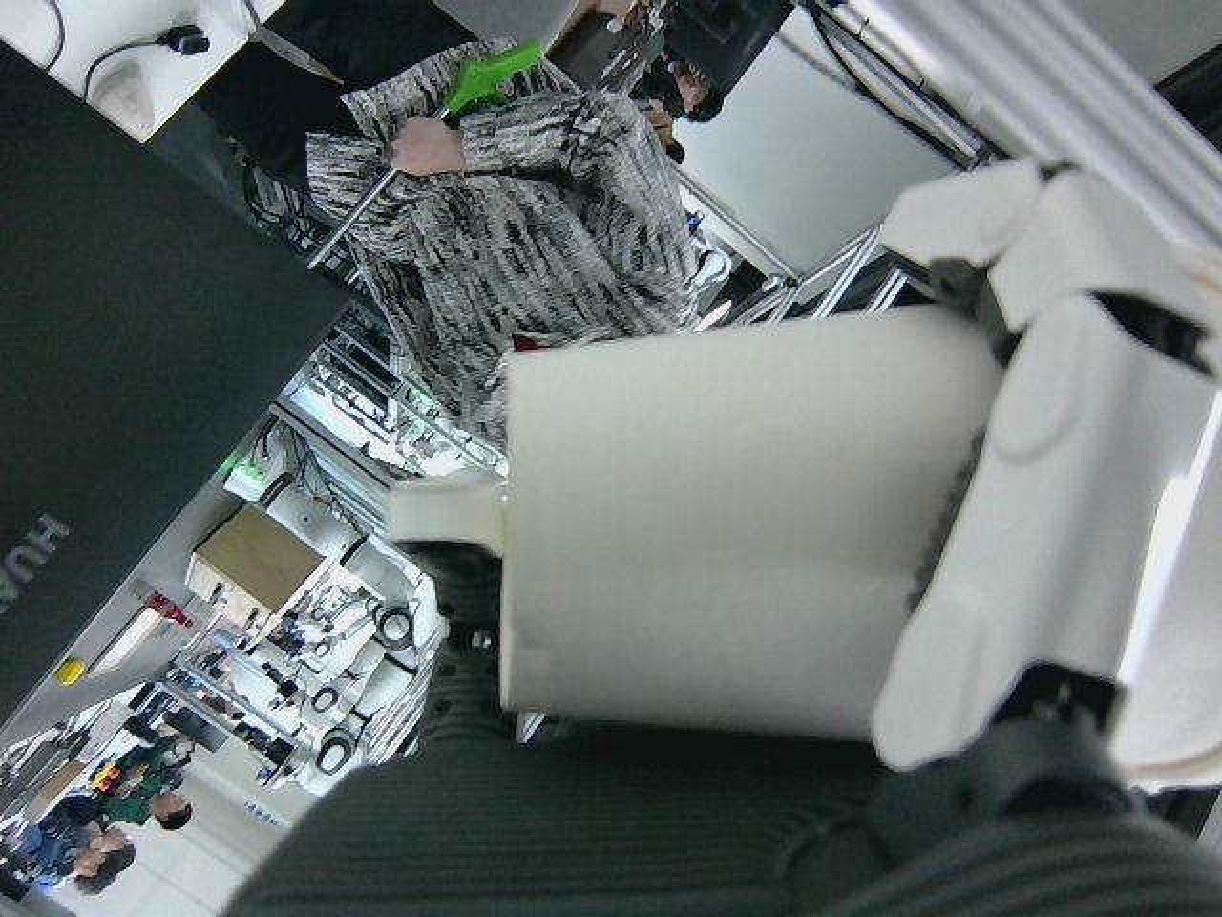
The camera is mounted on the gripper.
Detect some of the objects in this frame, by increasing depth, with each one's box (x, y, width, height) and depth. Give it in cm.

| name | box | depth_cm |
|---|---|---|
| black panel | [0, 44, 342, 676] | 53.5 |
| black cable plug | [157, 25, 53, 30] | 93.7 |

